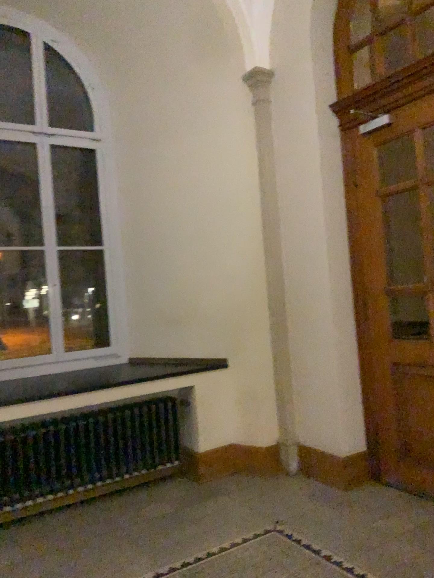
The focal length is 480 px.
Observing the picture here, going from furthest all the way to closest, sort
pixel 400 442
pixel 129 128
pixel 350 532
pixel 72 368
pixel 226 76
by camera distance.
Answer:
pixel 129 128 > pixel 72 368 > pixel 226 76 > pixel 400 442 > pixel 350 532

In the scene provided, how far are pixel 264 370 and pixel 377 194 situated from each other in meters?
1.63

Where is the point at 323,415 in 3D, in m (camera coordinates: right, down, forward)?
(0.83, 1.03, 3.75)

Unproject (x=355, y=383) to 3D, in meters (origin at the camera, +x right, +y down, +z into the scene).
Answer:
(1.05, 0.77, 3.67)

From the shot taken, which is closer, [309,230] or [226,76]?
[309,230]

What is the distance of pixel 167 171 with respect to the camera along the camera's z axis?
444 cm

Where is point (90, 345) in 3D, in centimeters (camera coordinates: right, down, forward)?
(-118, 59, 457)

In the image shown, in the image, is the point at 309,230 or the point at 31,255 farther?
the point at 31,255

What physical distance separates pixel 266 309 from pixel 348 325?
0.66 metres

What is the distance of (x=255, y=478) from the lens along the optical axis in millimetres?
3771

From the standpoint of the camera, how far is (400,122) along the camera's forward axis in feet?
10.9

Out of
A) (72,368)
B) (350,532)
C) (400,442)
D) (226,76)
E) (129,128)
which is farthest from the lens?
(129,128)

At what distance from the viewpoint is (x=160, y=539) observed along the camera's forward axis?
2924 millimetres

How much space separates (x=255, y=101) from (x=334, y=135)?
76cm

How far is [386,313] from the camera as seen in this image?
3479 mm

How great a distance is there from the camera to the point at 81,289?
455 cm

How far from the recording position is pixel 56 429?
3.44 metres

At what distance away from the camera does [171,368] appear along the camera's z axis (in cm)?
407

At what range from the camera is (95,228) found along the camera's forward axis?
15.4 feet

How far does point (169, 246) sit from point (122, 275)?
61cm

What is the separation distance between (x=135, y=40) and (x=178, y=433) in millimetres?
3496

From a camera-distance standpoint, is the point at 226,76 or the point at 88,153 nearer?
the point at 226,76

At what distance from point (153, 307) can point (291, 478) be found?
1917 millimetres
